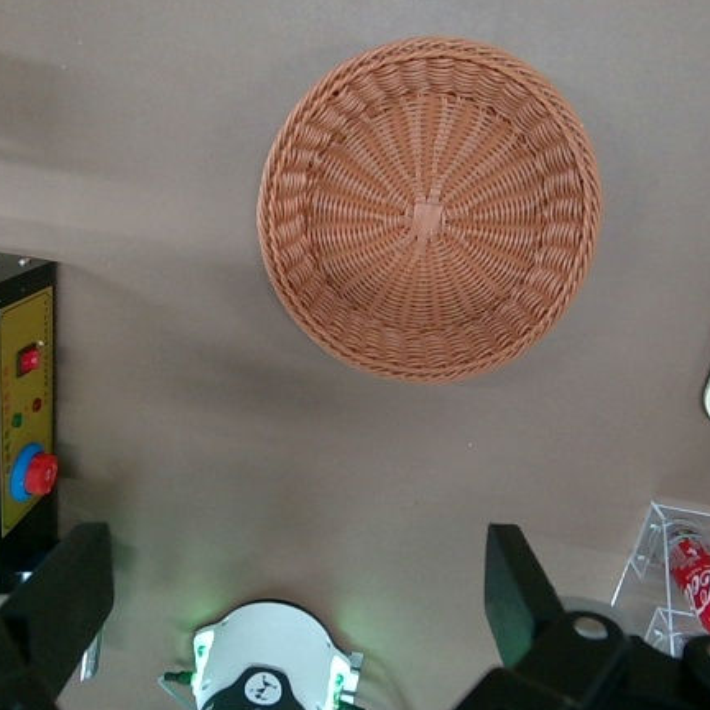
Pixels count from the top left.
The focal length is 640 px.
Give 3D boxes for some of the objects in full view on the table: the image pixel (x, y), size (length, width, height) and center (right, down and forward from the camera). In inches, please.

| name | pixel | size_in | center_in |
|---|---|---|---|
| round wicker basket | [429, 209] | [11.2, 11.1, 2.2] | [2.5, -4.9, 22.4] |

